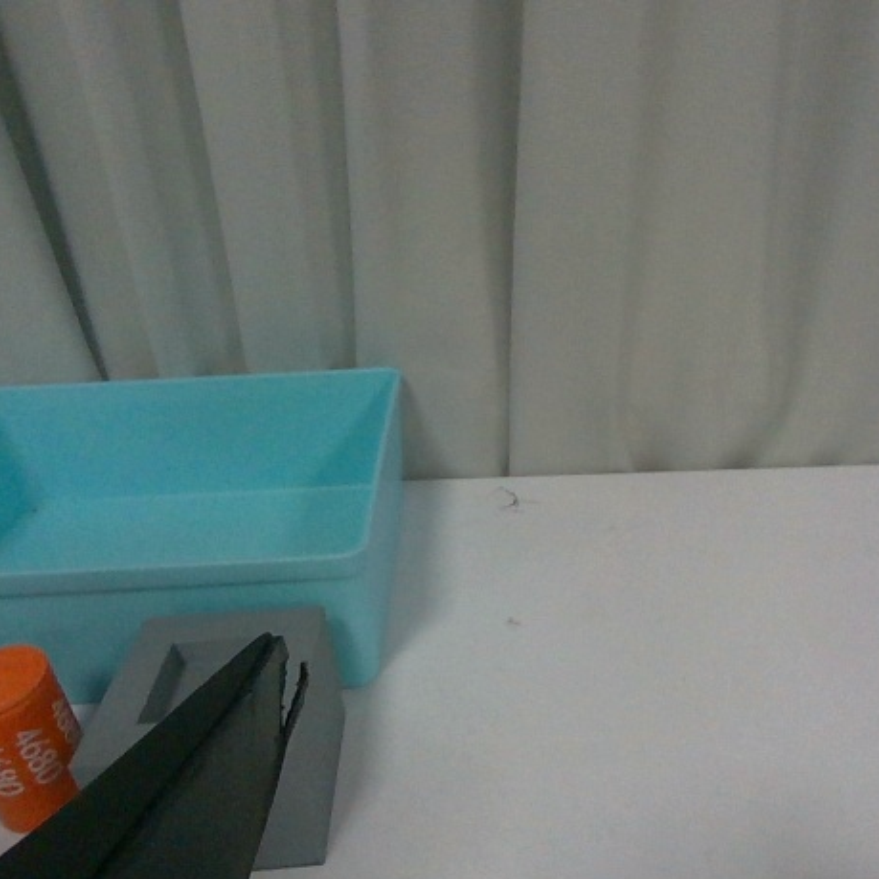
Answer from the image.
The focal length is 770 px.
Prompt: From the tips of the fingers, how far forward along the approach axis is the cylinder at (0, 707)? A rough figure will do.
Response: Approximately 15 cm.

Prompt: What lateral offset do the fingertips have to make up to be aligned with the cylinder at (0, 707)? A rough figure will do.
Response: Left: 23 cm.

